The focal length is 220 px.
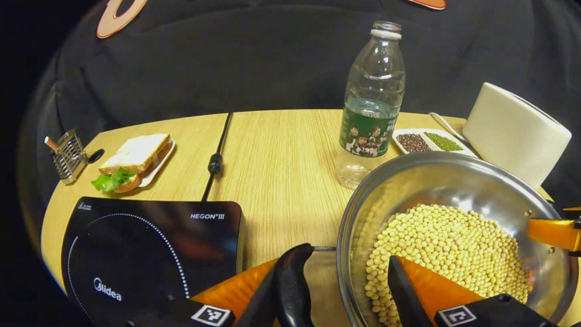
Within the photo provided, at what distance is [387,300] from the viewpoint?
0.431 ft

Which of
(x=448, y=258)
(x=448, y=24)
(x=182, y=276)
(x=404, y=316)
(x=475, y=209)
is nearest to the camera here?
(x=404, y=316)

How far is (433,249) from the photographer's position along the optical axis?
0.167 meters

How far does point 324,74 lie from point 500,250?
20.36 inches

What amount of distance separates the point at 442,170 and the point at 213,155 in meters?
0.311

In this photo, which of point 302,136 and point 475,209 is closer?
point 475,209

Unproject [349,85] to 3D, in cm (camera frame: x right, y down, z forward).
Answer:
(5.8, -9.3, 20.1)

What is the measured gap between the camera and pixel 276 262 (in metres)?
0.131

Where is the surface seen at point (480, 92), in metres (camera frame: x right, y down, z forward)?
(0.374, -0.177, 0.279)

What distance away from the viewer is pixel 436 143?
321 millimetres

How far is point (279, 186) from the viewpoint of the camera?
0.935 ft

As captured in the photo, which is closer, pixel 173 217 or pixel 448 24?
pixel 173 217

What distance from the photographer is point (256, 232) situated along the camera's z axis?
225 mm

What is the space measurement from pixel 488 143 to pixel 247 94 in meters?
0.555

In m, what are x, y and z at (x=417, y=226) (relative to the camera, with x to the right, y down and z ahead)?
(0.136, 0.080, 0.194)

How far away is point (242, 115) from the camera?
0.480m

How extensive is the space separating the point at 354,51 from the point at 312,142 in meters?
0.284

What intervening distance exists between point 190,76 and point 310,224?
504mm

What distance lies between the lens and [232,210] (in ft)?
0.623

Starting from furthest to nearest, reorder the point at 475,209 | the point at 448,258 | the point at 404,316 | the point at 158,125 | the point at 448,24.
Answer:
the point at 158,125
the point at 448,24
the point at 475,209
the point at 448,258
the point at 404,316

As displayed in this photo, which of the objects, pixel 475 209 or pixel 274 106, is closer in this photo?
pixel 475 209

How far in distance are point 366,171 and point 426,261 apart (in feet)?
0.461

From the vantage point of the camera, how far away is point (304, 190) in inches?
10.90
